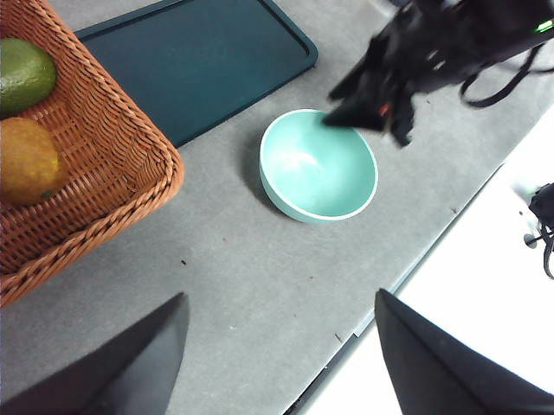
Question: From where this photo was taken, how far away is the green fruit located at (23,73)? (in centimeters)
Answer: 32.0

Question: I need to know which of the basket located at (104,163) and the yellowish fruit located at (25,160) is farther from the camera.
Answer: basket

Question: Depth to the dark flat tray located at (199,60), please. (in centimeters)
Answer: 44.5

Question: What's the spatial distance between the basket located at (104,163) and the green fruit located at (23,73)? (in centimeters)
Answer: 9.3

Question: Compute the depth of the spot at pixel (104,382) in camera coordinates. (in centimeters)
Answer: 7.6

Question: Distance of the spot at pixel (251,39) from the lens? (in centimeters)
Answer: 48.4

